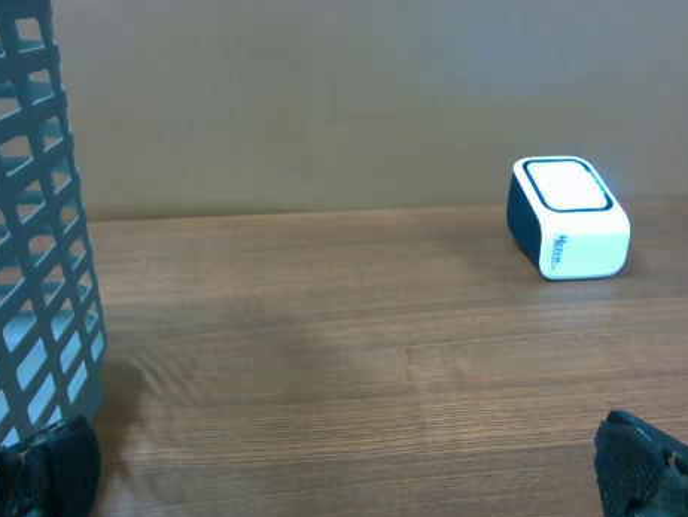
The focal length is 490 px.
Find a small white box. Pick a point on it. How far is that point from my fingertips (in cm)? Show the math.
Where the fingertips would meet: pixel (347, 440), depth ~ 9.5 cm
Small white box: pixel (568, 222), depth ~ 45.0 cm
Forward = object depth - fingertip depth = 45.0 - 9.5 = 35.5 cm
Right of the fingertips ~ 20.3 cm
Down from the fingertips ~ -7.7 cm
Total distance = sqrt(forward**2 + right**2 + down**2) = sqrt(35.5**2 + 20.3**2 + (-7.7)**2) = 41.6 cm
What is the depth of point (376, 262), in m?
0.509
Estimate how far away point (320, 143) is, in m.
0.592
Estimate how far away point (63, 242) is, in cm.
26.6
